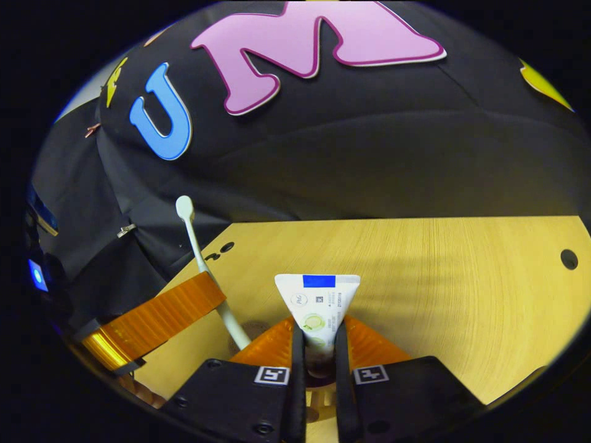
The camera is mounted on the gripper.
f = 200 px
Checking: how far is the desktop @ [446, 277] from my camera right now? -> About 0.199 meters
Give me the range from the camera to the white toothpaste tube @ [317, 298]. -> About 0.109 meters
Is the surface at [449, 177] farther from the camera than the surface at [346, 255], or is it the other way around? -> The surface at [346, 255]
